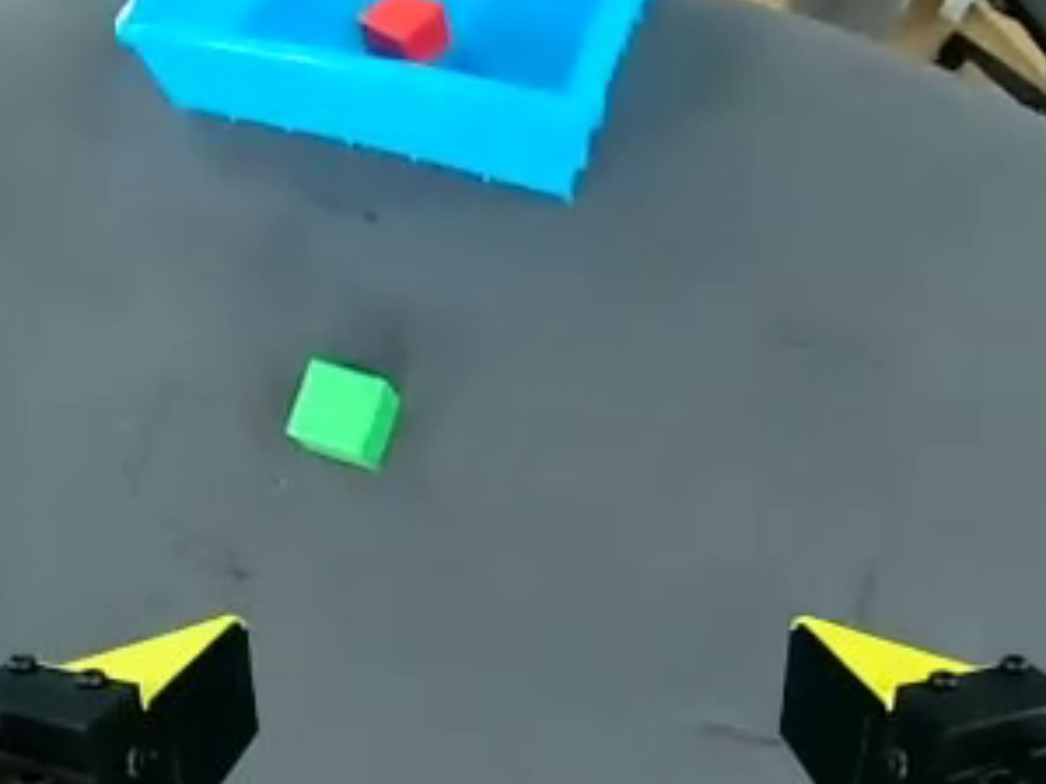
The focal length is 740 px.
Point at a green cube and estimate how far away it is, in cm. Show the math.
Location: (348, 411)
Opposite edges: (329, 457), (358, 371)
Size in the image = sqrt((358 - 329)**2 + (457 - 371)**2) = 91 px
Actual size ~ 3.3 cm
Depth = focal length * actual size / size in the image = 740 * 3.3 / 91 = 26.8 cm
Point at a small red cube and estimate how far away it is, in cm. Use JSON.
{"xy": [400, 26], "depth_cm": 30.5}
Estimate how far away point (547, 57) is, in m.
0.33
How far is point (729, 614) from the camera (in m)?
0.26
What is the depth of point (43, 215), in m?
0.32
